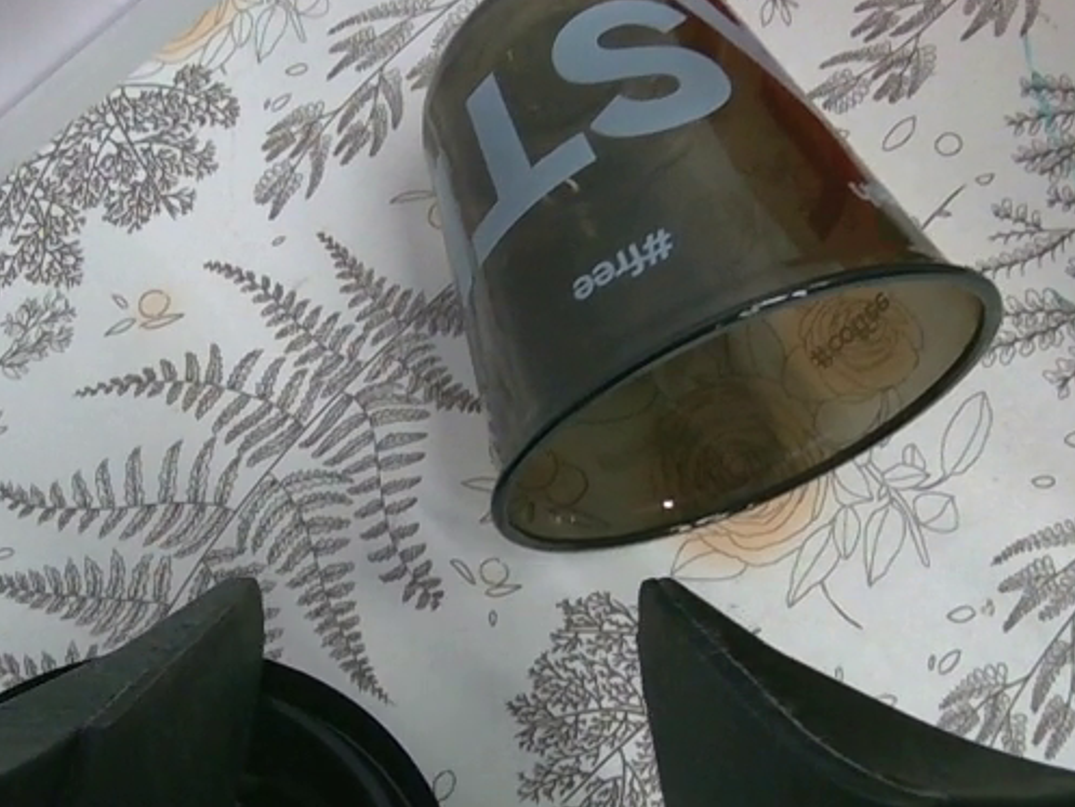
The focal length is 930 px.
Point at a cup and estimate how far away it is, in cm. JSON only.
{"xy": [727, 321], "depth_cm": 12.1}
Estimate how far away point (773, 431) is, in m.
0.196
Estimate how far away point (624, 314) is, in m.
0.128
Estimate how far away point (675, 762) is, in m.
0.124
